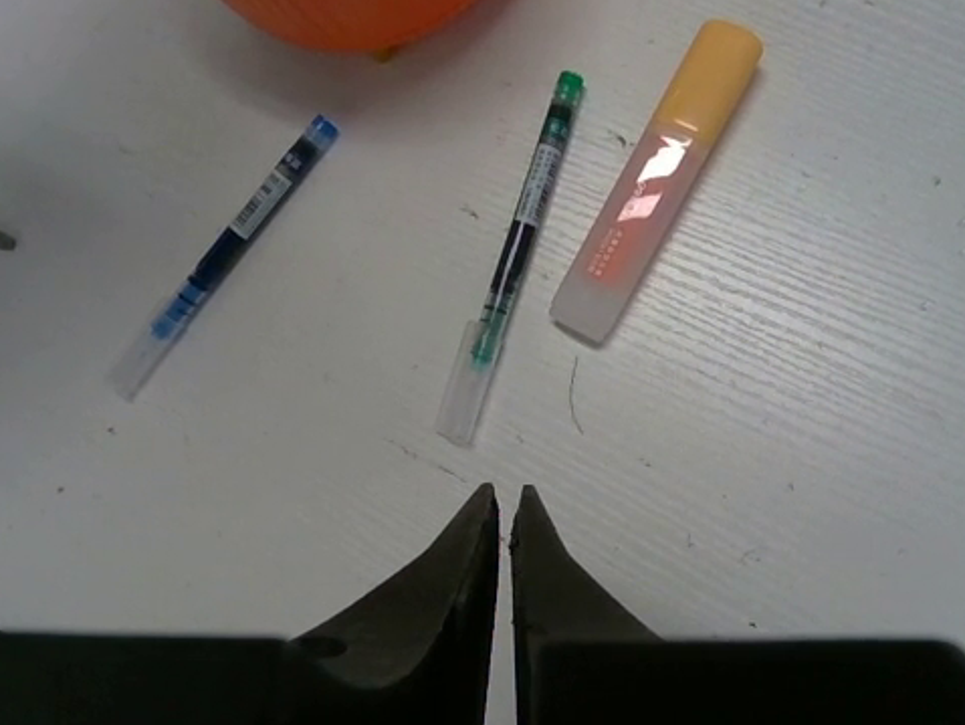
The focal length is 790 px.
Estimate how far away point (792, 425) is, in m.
0.27
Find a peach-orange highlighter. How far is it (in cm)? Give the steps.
Position in the image: (715, 71)
Edge pixels: (574, 332), (740, 26)
Size in pixels = √((740 - 574)² + (332 - 26)²) = 348 px
Actual size ≈ 11.8 cm
Depth = focal length · actual size / size in pixels = 790 · 11.8 / 348 = 26.8 cm
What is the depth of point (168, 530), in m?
0.32
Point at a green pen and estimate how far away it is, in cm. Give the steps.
Position in the image: (483, 342)
Edge pixels: (450, 439), (572, 73)
Size in pixels = √((572 - 450)² + (439 - 73)²) = 386 px
Actual size ≈ 14.2 cm
Depth = focal length · actual size / size in pixels = 790 · 14.2 / 386 = 29.1 cm
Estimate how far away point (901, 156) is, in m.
0.27
